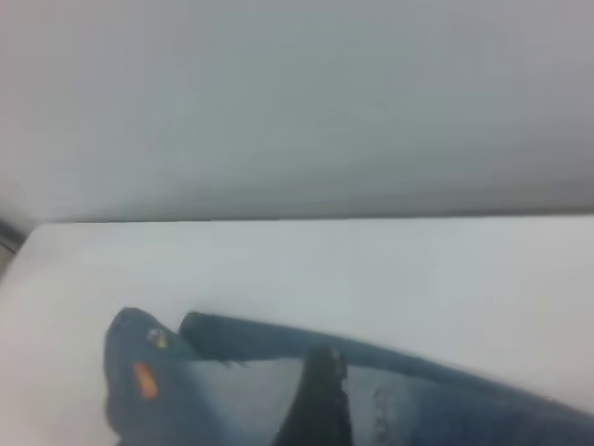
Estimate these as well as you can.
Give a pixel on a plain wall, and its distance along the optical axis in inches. (x=279, y=72), 16.9 inches
